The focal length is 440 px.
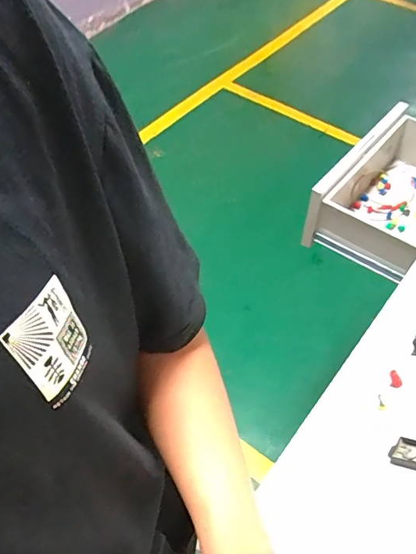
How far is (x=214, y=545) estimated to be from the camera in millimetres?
321

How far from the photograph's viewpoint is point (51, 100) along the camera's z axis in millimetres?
236

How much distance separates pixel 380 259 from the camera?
0.86 metres

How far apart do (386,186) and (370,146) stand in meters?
0.17

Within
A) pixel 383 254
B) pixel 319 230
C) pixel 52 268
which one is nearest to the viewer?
pixel 52 268

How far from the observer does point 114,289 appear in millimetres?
309

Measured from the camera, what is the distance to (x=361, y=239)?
877mm

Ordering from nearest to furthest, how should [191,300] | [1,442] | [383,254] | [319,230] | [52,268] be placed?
[1,442] < [52,268] < [191,300] < [383,254] < [319,230]

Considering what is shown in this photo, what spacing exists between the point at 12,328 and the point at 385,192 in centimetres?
104.8

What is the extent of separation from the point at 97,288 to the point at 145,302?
0.218 feet

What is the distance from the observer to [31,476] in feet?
0.75

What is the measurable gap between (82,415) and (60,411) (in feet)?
0.07

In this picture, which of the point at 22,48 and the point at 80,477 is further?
the point at 80,477

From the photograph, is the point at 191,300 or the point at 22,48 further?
the point at 191,300

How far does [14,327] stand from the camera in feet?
0.69

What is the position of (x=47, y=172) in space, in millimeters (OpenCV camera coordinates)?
(-78, -49, 239)

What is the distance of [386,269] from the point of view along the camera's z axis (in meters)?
0.88

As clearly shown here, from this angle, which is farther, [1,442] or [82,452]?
[82,452]

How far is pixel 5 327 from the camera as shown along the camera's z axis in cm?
20.5

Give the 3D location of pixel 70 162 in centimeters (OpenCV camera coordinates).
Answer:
(-7.0, -5.7, 25.0)

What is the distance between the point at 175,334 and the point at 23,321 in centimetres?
18.0

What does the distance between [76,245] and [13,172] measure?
0.171ft

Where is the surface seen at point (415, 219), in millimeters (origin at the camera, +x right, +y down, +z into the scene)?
(473, -126, 1006)
